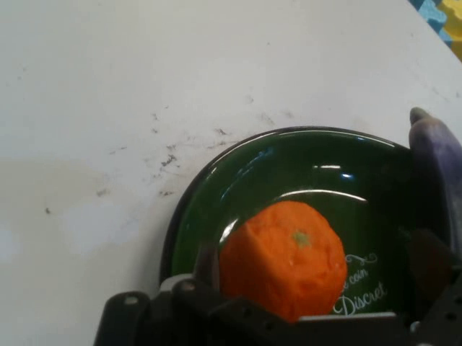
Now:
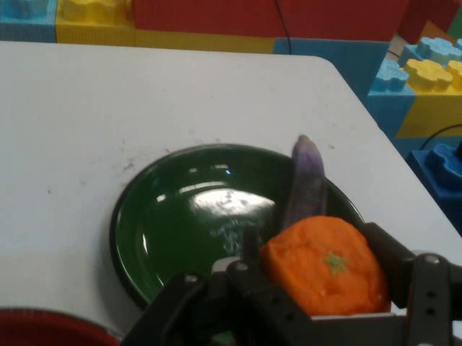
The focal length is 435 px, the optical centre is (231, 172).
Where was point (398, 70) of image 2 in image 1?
[436, 13]
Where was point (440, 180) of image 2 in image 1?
out of view
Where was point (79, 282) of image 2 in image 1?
out of view
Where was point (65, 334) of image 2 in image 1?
out of view
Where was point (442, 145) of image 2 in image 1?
out of view
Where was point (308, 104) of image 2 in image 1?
[396, 61]
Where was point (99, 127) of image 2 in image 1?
[115, 92]
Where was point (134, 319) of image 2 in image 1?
out of view
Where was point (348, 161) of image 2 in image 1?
out of view
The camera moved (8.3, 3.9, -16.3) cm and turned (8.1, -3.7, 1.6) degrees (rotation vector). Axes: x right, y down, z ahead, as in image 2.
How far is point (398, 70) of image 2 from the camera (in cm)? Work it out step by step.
Match in image 1: (436, 13)
Lens distortion: small
Without the rotation = (436, 13) rotated by (-8.1, 3.7, -1.6) degrees = (458, 70)
Shift in x = 458 - 398 = 60 px
Pixels from centre = 458 - 231 = 227 px
Depth = (focal length * move right - pixels from centre * move ahead) / shift = (435 * 8.3 - 227 * (-16.3)) / 60 = (3610.5 - (-3700.1)) / 60 = 7310.6 / 60 = 121.8 cm
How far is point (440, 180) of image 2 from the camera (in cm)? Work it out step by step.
Match in image 1: out of view, so can't triangulate
Depth by eye: about 91.5 cm
